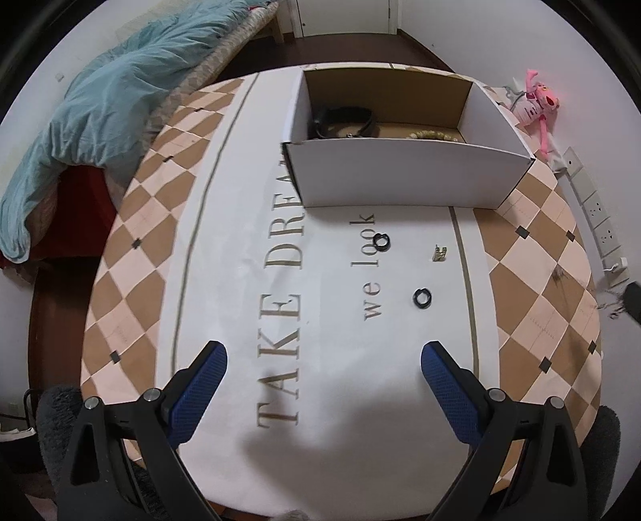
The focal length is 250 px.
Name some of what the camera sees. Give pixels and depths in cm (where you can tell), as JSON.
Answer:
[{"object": "dark band", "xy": [345, 118]}, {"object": "white cardboard box", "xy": [405, 176], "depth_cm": 15.6}]

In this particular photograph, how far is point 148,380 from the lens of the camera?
0.15 meters

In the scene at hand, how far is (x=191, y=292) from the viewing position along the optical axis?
179 millimetres

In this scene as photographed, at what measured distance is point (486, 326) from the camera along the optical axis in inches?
5.84

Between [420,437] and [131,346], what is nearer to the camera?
[420,437]

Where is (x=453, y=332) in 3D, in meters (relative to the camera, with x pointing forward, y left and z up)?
(0.151, -0.092, -0.041)

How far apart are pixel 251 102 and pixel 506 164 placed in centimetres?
31.5

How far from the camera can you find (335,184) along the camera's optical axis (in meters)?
0.17

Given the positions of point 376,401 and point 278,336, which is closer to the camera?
point 376,401

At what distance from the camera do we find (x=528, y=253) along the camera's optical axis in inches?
6.38

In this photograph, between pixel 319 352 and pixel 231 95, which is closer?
pixel 319 352

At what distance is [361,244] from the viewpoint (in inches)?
7.07

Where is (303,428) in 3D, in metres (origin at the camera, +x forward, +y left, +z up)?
(0.138, 0.012, -0.102)

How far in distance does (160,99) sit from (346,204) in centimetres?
46.1

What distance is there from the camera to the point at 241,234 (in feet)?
0.63

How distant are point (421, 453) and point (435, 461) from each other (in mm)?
15

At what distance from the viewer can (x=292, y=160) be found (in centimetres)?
14.3

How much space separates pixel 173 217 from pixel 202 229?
0.05 m
